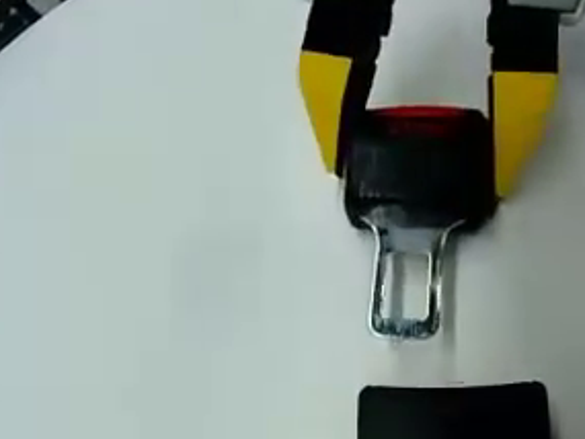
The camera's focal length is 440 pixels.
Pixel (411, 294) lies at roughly 5.8 inches from the camera.
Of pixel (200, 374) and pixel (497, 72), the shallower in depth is pixel (497, 72).
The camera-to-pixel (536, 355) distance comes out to 4.8 inches.
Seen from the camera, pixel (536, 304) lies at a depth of 5.1 inches.
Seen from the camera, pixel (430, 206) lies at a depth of 5.5 inches.
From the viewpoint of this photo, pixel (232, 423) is 5.8 inches away.
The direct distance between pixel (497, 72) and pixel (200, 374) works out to 6.0 inches.
